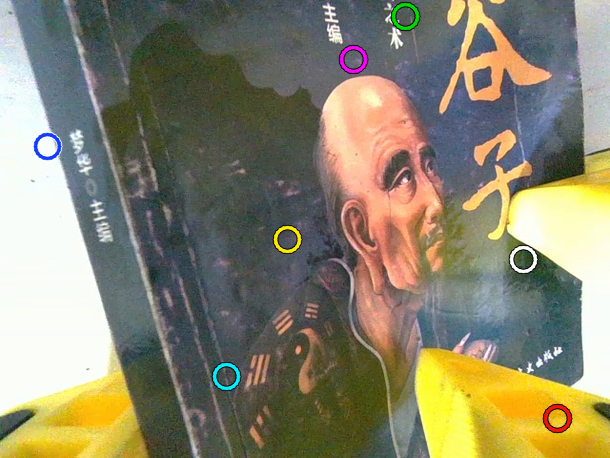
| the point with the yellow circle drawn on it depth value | 3 in |
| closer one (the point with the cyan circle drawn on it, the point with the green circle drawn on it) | the point with the cyan circle drawn on it |
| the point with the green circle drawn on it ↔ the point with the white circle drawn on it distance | 3 in |
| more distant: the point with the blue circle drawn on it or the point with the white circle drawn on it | the point with the white circle drawn on it |
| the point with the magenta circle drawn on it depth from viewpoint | 3 in |
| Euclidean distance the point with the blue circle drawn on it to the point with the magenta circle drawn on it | 3 in |
